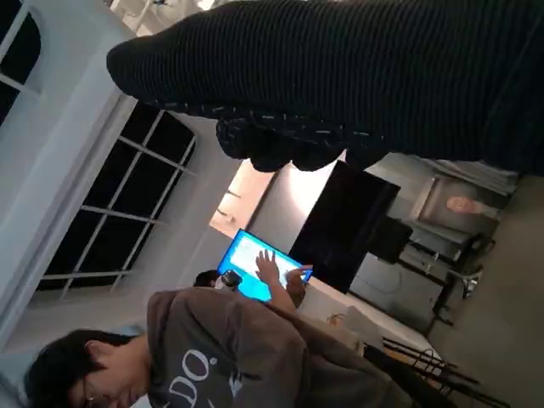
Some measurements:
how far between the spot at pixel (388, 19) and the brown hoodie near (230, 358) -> 64.2cm
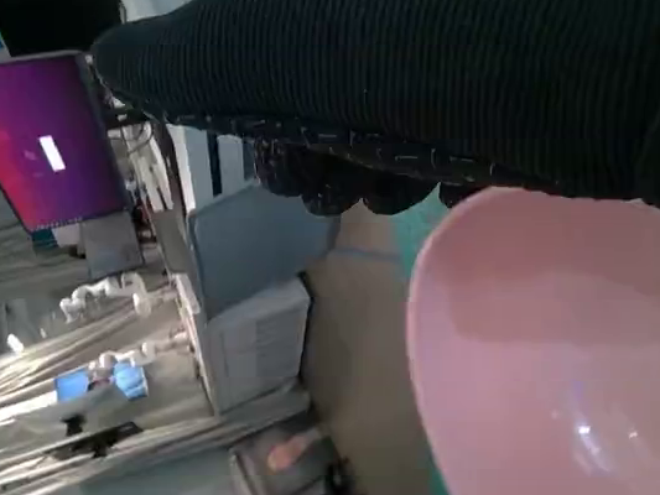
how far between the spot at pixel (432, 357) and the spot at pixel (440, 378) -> 1.3cm
